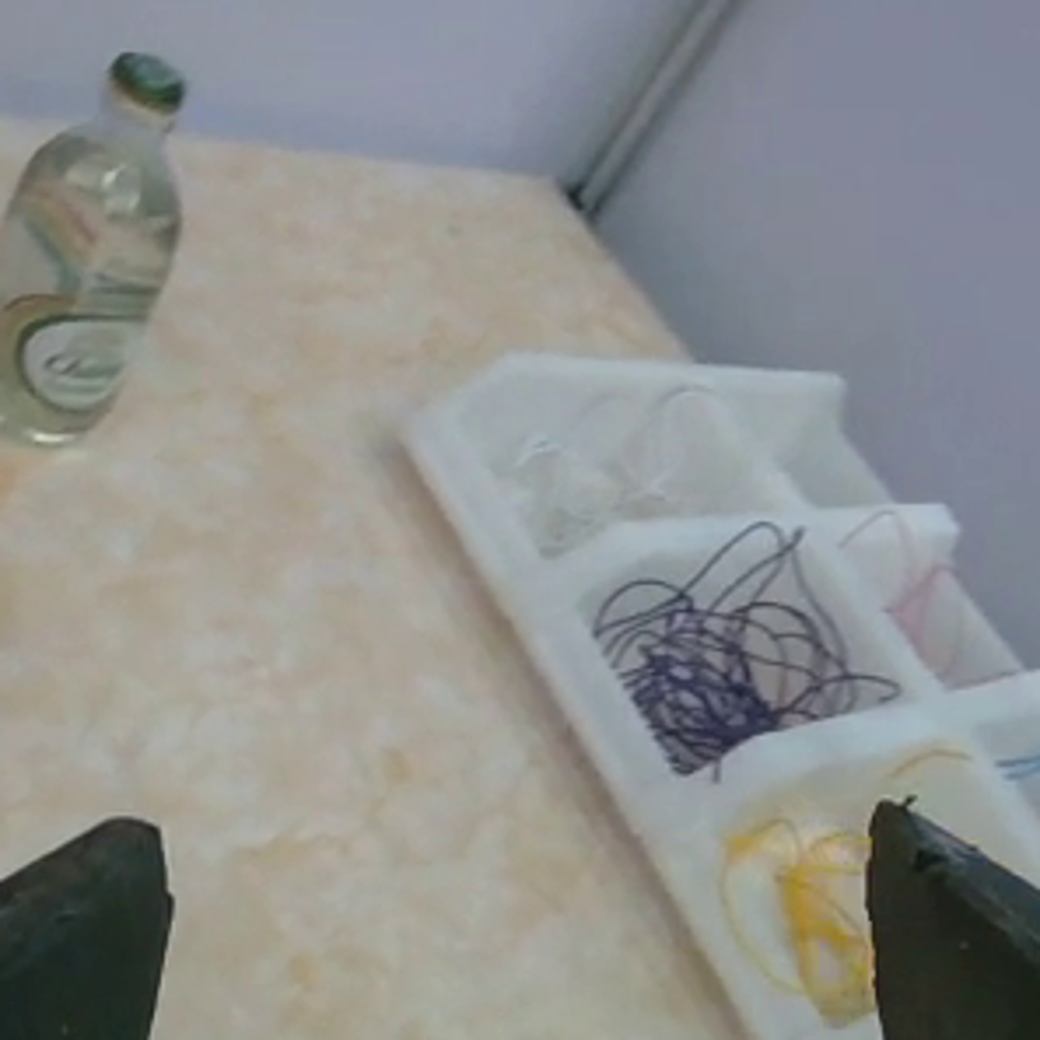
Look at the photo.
Input: What is the Euclidean distance between the white divided tray seen at <590, 477> and the bottle seen at <89, 232>?
Output: 330 millimeters
Input: Measure the width of the bottle seen at <89, 232> from the image.
Output: 63 millimeters
Input: Need the farther of the white divided tray seen at <590, 477> and the bottle seen at <89, 232> from the camera.
Output: The white divided tray
